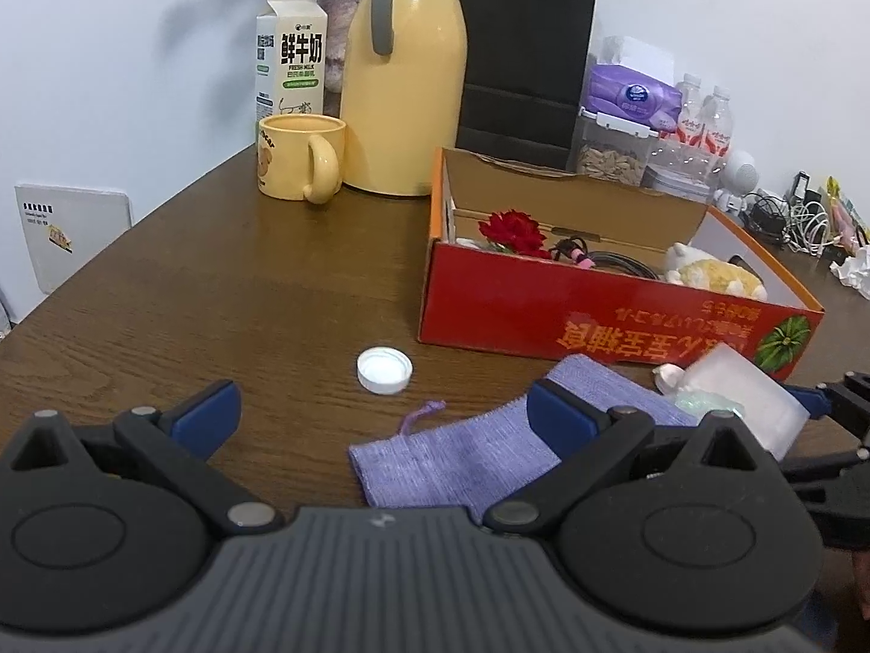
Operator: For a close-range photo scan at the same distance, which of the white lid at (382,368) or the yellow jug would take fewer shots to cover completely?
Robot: the white lid
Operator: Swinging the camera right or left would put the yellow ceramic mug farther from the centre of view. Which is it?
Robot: right
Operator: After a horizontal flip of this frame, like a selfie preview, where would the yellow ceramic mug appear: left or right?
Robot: right
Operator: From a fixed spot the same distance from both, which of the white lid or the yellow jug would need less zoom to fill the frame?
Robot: the yellow jug
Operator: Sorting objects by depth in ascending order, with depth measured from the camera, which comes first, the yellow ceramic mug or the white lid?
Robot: the white lid
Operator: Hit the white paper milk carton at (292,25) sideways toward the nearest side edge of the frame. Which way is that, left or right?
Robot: left
